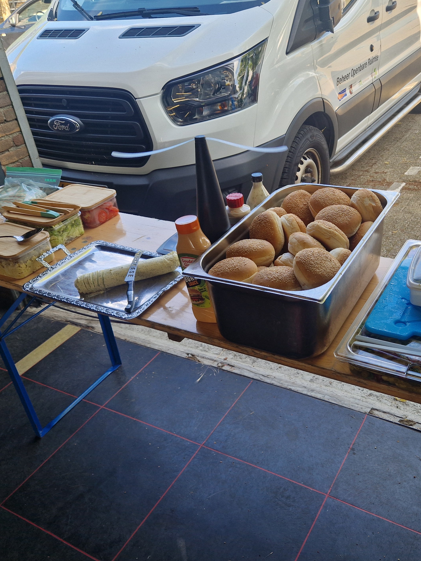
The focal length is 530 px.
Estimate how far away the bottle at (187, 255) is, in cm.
125.7
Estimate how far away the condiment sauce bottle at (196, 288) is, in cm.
125.7
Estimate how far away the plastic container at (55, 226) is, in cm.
180.0
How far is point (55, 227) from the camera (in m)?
1.752
